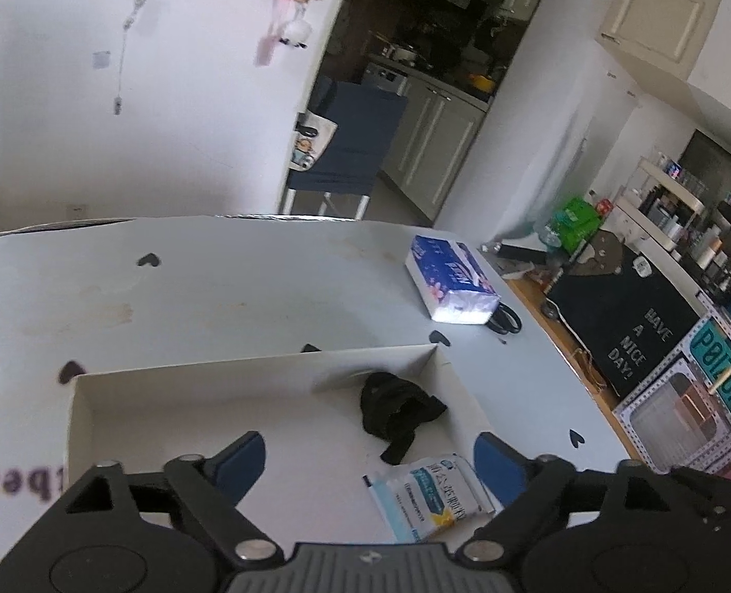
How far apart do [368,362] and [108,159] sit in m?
1.19

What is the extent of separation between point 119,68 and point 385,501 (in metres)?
1.27

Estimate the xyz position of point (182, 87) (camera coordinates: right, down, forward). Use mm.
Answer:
(-554, -665, 967)

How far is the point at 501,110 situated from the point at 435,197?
70.3 centimetres

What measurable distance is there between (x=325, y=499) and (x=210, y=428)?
0.11m

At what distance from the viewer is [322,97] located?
4.072ft

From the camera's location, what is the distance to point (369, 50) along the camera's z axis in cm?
290.1

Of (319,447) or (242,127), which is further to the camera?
(242,127)

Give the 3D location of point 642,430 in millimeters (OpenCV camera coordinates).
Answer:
(1040, 460, 1103)

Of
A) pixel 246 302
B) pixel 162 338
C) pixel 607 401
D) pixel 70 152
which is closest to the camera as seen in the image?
pixel 162 338

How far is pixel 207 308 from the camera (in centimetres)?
37.7

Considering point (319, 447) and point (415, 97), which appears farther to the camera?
point (415, 97)

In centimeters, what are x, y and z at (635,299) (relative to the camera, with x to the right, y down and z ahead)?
(107.3, -2.7, 127.1)

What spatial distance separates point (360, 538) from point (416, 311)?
0.29 meters

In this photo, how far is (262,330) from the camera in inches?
14.88

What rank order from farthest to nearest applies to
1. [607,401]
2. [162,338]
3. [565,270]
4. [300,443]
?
[565,270]
[607,401]
[162,338]
[300,443]

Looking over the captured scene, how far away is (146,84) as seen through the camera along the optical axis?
0.91 m

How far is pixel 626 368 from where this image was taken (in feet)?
4.17

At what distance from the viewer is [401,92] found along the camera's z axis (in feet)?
8.15

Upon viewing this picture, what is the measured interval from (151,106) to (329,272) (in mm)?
969

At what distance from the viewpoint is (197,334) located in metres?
0.35

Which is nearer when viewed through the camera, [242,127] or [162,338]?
[162,338]

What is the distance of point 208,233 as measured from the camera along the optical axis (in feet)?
1.55
